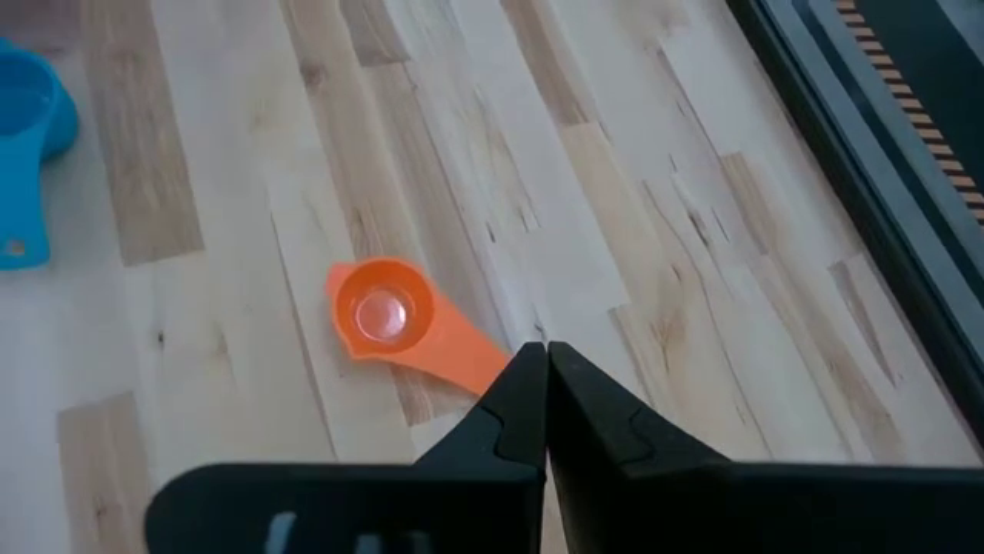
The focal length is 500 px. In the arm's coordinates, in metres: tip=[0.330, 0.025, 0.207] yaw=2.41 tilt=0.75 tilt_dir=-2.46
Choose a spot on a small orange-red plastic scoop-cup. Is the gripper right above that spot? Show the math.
Small orange-red plastic scoop-cup: pixel (402, 325)
Going straight down, the gripper lands at: (466, 438)
Gap right in the picture ~ -0.044 m
Gap up in the picture ~ 0.067 m
Picture right, in the arm's axes = (cos(yaw), sin(yaw)) = (cos(2.41), sin(2.41)) = (-0.744, 0.668)
Picture up, in the arm's axes = (-sin(yaw), cos(yaw)) = (-0.668, -0.744)
Move = gap right * picture right + gap up * picture up = -0.044 * (-0.744, 0.668) + 0.067 * (-0.668, -0.744) = (-0.012, -0.079) m
New position = tip + move = (0.330, 0.025) + (-0.012, -0.079) = (0.318, -0.054) m
Distance to move = sqrt((-0.012)**2 + (-0.079)**2) = 0.080 m
Lined up (within 0.02 m)? 0.080 >= 0.02, so no
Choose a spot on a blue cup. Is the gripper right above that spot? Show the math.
Blue cup: pixel (39, 117)
Going straight down, the gripper lands at: (466, 438)
Gap right in the picture ~ -0.282 m
Gap up in the picture ~ 0.189 m
Picture right, in the arm's axes = (cos(yaw), sin(yaw)) = (cos(2.41), sin(2.41)) = (-0.744, 0.668)
Picture up, in the arm's axes = (-sin(yaw), cos(yaw)) = (-0.668, -0.744)
Move = gap right * picture right + gap up * picture up = -0.282 * (-0.744, 0.668) + 0.189 * (-0.668, -0.744) = (0.084, -0.329) m
New position = tip + move = (0.330, 0.025) + (0.084, -0.329) = (0.414, -0.304) m
Distance to move = sqrt(0.084**2 + (-0.329)**2) = 0.340 m
Lined up (within 0.02 m)? 0.340 >= 0.02, so no
